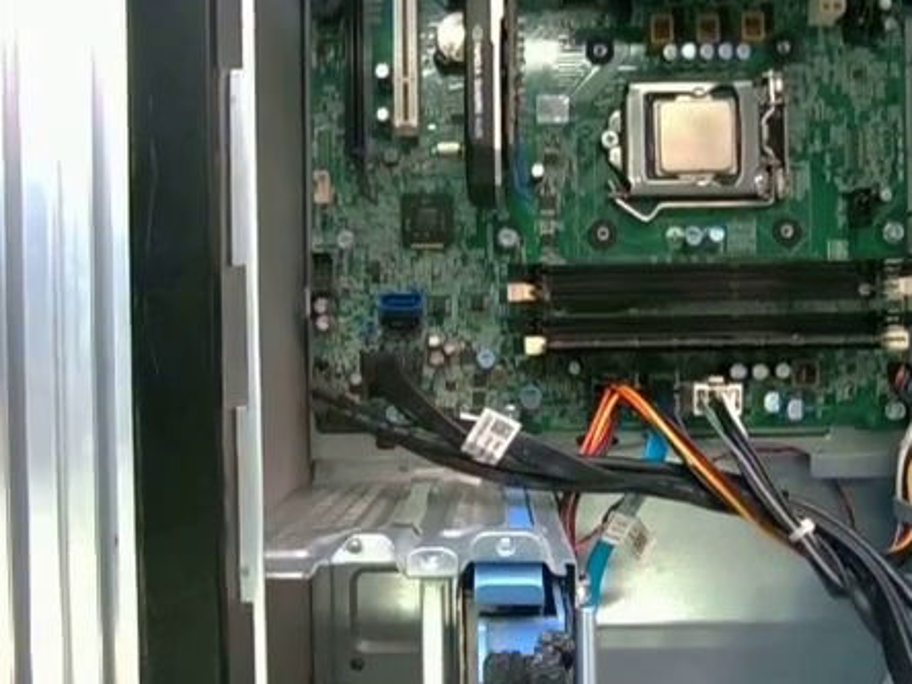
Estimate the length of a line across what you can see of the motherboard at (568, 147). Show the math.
True size ≈ 24.4 cm
Edge pixels: (313, 147), (906, 147)
Size in the image = 906 − 313 = 593 px
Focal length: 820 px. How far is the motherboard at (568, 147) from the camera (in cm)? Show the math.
Depth = focal length × true size ÷ size in the image = 820 × 24.4 ÷ 593 = 33.7 cm
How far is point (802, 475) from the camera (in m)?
0.342
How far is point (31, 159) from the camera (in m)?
0.353
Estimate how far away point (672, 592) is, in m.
0.352
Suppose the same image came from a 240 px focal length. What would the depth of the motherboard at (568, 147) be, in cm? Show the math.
Depth = focal length × true size ÷ size in the image = 240 × 24.4 ÷ 593 = 9.9 cm
